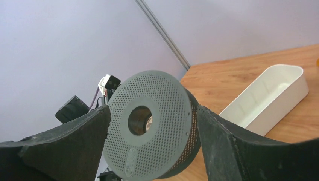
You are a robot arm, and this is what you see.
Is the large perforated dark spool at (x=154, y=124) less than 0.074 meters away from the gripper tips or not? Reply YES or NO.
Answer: NO
